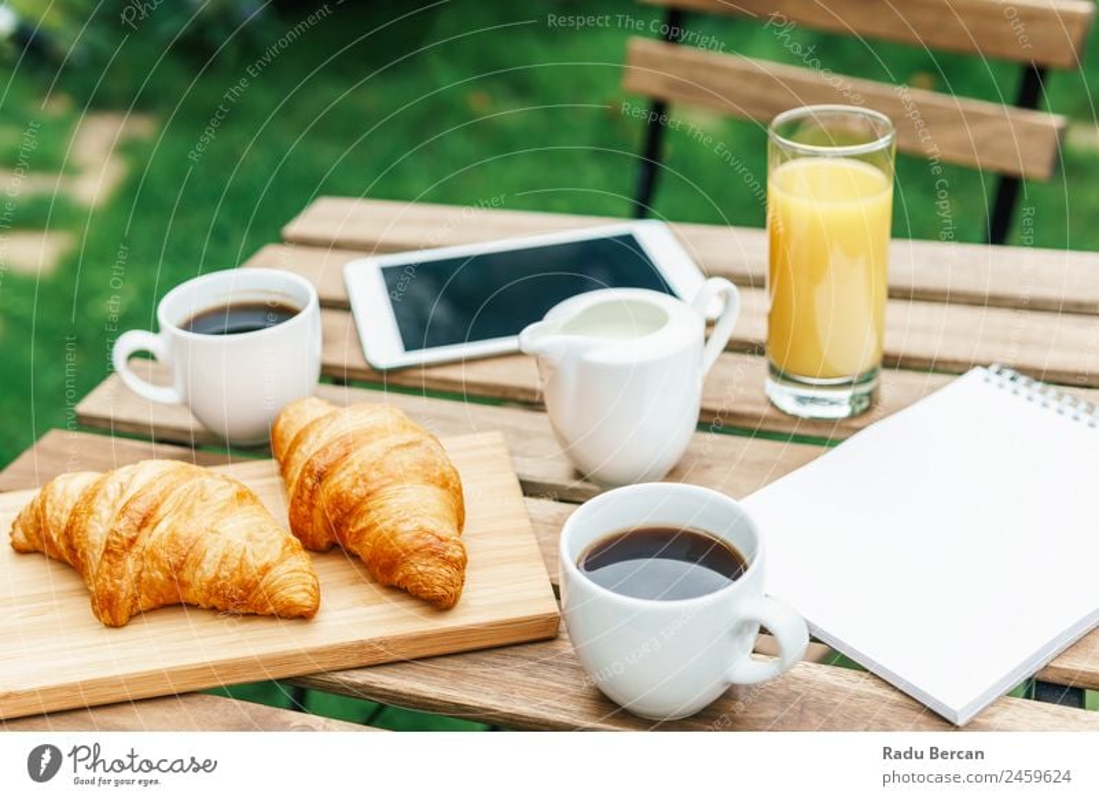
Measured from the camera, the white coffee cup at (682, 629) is 75.2 centimeters away.
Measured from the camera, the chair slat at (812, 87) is 131.9 centimeters away.
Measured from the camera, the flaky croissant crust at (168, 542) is 82.1 centimeters away.
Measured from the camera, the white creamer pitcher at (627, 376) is 87.7 centimeters away.
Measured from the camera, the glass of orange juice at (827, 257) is 93.0 centimeters away.
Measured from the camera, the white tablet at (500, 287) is 106.8 centimeters away.
